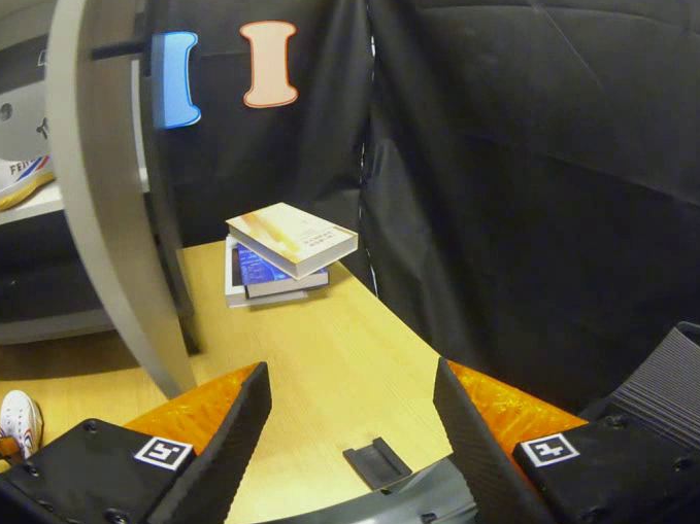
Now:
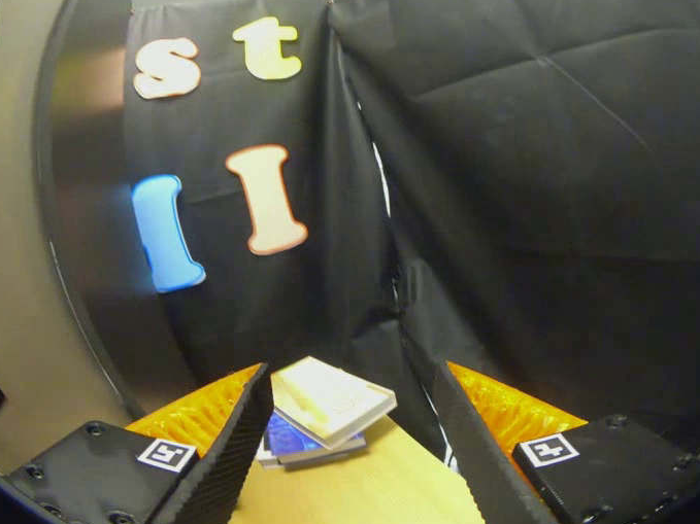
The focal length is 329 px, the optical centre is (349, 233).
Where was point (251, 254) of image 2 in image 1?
[243, 106]
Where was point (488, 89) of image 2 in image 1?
[486, 15]
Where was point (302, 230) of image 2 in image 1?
[293, 93]
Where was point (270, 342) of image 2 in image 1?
[246, 188]
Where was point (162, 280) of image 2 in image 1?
[162, 118]
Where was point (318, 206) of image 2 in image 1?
[310, 77]
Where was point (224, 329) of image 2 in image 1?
[206, 176]
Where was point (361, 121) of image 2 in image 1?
[366, 18]
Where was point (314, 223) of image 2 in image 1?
[305, 90]
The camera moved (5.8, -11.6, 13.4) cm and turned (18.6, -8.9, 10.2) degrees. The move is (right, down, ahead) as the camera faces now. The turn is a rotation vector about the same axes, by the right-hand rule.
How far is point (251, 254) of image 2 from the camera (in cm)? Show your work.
Same point in image 1: (243, 106)
Lens distortion: too large to triangulate
Depth: about 82.4 cm
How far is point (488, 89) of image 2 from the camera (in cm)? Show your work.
Same point in image 1: (486, 15)
Lens distortion: too large to triangulate
Depth: about 53.6 cm
